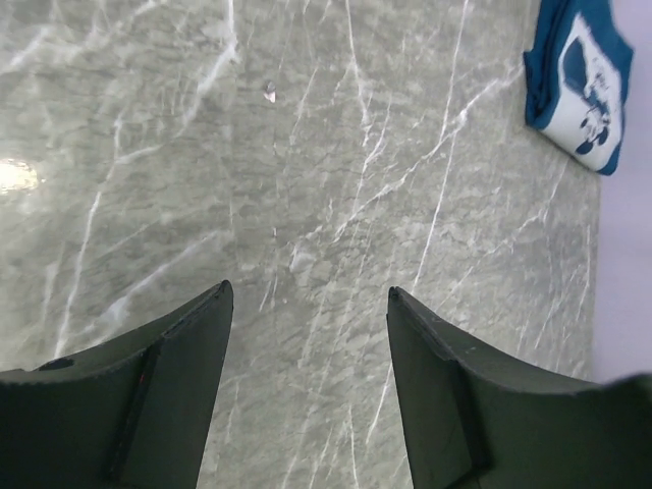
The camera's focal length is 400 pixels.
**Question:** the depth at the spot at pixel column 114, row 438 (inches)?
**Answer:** 2.7 inches, roughly.

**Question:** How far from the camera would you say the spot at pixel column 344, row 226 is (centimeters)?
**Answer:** Its depth is about 35.2 centimeters.

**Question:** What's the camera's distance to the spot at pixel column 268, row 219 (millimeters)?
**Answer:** I'd say 309 millimeters.

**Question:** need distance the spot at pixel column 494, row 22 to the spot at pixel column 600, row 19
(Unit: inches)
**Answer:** 8.7 inches or so.

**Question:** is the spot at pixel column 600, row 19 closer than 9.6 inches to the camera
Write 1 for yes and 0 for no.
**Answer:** 0

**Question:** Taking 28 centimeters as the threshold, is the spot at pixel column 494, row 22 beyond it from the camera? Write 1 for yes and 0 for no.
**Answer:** 1

